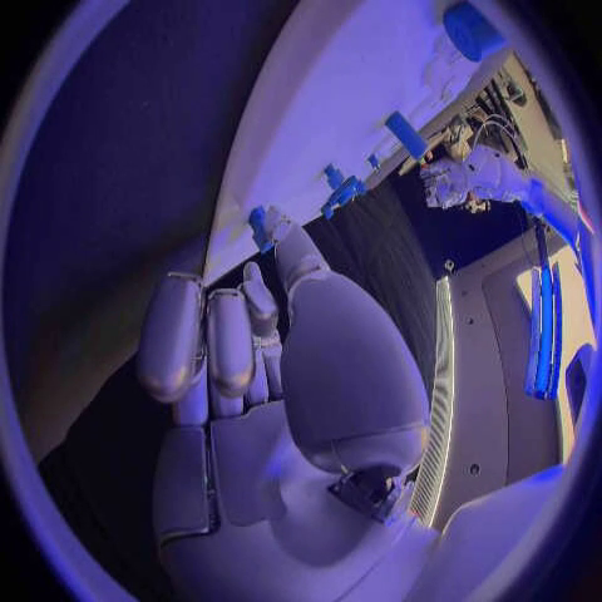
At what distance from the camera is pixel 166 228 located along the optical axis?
73mm

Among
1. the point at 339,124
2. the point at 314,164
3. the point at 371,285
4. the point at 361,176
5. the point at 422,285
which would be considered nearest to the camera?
the point at 339,124

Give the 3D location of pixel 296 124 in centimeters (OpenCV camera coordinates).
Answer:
(0.0, -5.8, 5.5)

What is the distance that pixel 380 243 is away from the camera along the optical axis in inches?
49.57

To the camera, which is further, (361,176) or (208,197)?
(361,176)

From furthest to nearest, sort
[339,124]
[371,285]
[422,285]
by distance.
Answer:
1. [422,285]
2. [371,285]
3. [339,124]

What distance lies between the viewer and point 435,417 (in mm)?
1051

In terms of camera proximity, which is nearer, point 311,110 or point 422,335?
point 311,110

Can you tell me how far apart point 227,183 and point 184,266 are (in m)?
0.07

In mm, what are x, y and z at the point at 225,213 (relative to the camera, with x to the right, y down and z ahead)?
(-47, -46, 100)

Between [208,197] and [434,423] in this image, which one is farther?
[434,423]

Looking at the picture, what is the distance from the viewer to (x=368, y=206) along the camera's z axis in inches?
52.39

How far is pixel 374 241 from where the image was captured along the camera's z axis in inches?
47.16

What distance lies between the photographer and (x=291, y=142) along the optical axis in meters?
0.06

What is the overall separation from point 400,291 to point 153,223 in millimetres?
1500

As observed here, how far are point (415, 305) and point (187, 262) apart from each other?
5.767ft

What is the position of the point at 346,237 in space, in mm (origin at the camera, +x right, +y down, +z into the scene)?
(303, -307, 977)

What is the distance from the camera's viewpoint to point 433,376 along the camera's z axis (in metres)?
1.28

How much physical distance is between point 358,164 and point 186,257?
23.9 cm

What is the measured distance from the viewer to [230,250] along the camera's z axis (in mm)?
154

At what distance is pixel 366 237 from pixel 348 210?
0.21 meters

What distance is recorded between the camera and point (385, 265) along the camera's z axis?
1204 mm

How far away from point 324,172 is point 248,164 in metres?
0.08
